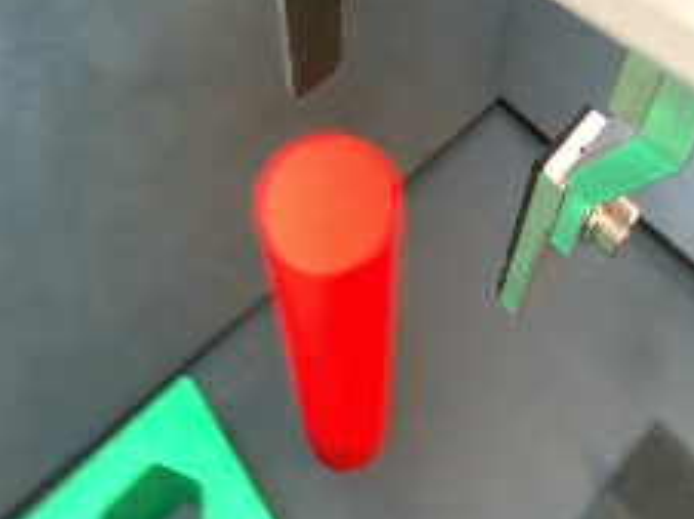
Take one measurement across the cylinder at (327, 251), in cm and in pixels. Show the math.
True size ≈ 14.8 cm
Edge pixels: (327, 133), (327, 465)
Apparent size = 465 − 133 = 332 px
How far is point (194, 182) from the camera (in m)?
0.297
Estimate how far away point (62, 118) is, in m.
0.261
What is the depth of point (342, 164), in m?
0.180
